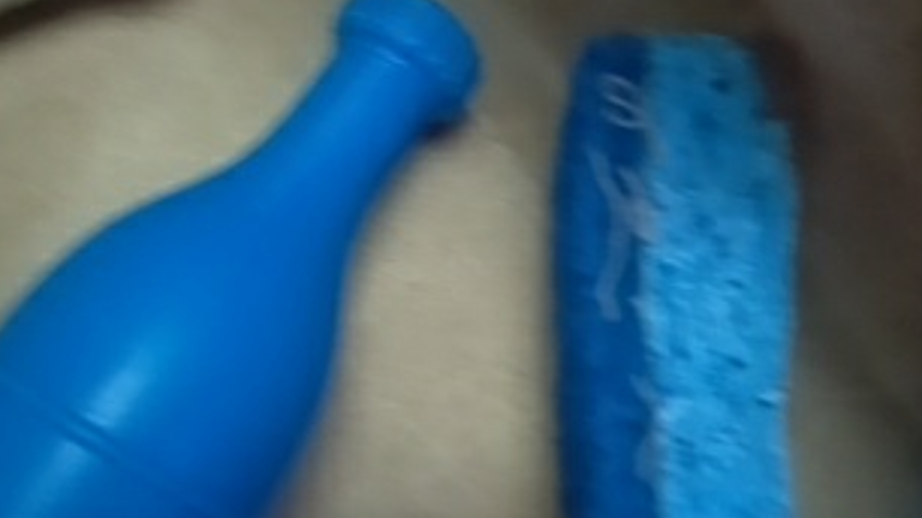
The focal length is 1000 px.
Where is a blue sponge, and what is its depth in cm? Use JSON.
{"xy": [679, 179], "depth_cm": 10.6}
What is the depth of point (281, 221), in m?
0.102
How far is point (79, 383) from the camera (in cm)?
9.1
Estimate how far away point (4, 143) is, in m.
0.116
